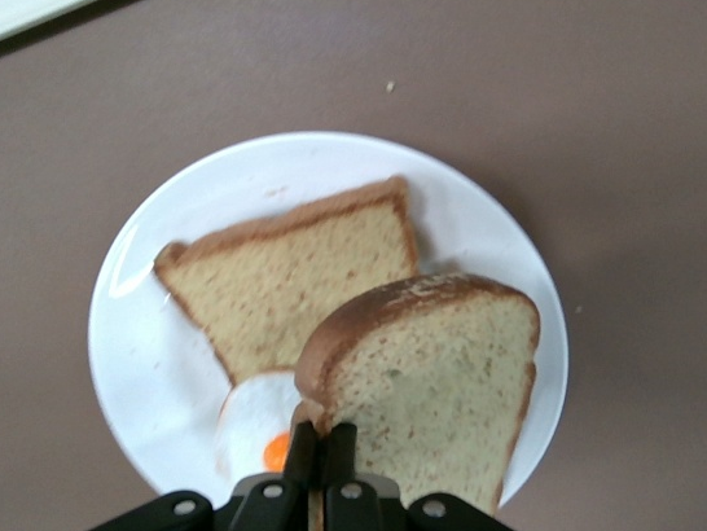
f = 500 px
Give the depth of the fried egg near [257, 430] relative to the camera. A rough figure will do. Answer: 249 mm.
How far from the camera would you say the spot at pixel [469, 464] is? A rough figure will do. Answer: 172 mm.
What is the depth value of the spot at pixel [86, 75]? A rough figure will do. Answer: 236 mm.
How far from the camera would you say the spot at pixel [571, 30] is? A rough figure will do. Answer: 215 mm.
